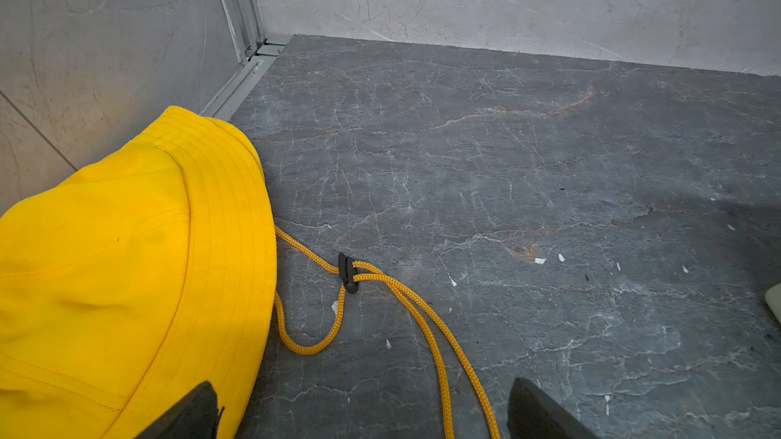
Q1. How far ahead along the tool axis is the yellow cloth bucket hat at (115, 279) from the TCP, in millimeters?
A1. roughly 69 mm

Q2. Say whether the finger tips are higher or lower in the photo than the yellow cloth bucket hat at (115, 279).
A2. lower

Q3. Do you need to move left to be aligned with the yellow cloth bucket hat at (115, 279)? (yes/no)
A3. yes

